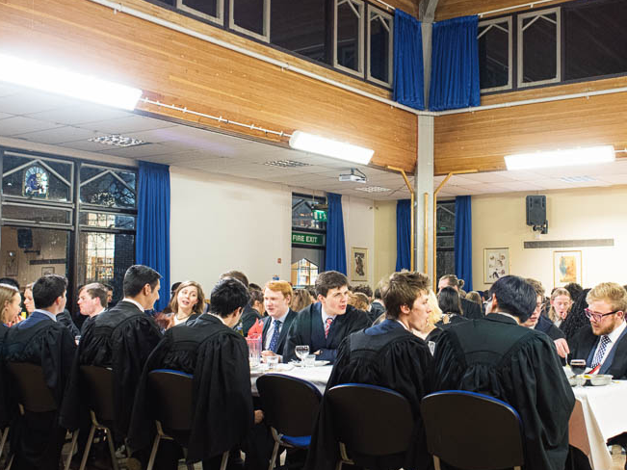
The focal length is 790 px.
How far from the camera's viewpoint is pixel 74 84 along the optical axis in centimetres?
772

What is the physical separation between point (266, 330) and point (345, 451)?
3122mm

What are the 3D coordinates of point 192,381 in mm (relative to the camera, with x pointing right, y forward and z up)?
(-657, 4451, -812)

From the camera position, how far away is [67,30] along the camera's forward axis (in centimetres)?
790

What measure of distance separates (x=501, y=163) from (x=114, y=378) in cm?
769

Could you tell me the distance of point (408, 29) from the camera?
38.7 ft

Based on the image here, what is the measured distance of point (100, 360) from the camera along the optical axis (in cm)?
521

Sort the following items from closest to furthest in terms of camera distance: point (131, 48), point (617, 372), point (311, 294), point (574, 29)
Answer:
point (617, 372) → point (311, 294) → point (131, 48) → point (574, 29)

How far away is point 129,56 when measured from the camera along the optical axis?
8.40m

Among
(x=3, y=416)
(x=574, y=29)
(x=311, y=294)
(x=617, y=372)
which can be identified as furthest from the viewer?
(x=574, y=29)

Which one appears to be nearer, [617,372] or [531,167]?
[617,372]

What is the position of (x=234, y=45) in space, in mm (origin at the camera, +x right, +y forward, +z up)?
(-879, 9450, 2175)

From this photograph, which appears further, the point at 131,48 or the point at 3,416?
the point at 131,48

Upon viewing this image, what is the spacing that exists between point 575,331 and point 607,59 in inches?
264

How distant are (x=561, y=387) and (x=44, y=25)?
6.19 metres

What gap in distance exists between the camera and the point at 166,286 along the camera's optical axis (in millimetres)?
11739

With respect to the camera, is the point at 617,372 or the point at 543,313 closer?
the point at 617,372

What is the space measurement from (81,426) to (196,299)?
1.28m

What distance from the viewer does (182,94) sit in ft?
29.1

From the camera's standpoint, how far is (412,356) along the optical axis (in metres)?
3.89

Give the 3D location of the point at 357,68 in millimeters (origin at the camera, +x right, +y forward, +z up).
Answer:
(641, 11208, 2327)

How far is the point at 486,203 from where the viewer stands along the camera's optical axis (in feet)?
47.1

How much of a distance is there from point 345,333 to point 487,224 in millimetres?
8651
